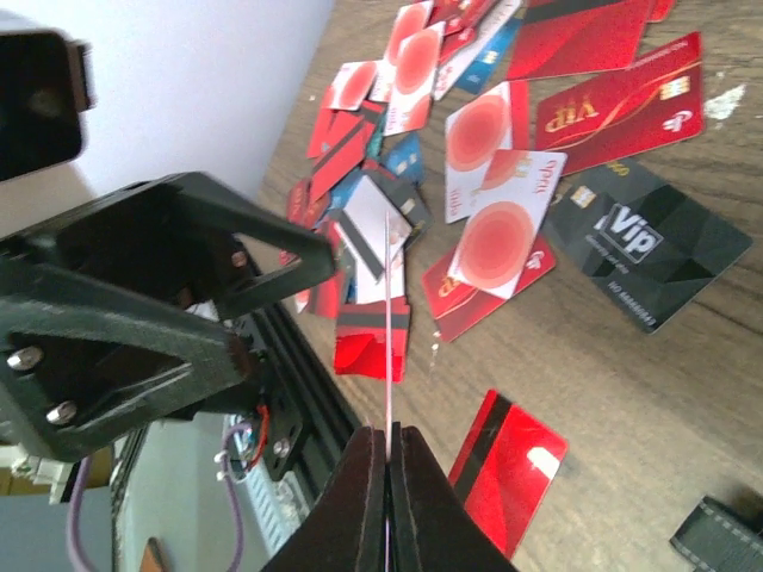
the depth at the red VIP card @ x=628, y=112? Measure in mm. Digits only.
230
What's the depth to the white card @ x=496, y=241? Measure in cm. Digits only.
27.6
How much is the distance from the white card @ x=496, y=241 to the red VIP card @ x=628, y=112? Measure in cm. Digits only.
9.3
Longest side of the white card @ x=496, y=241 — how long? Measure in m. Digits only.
0.085
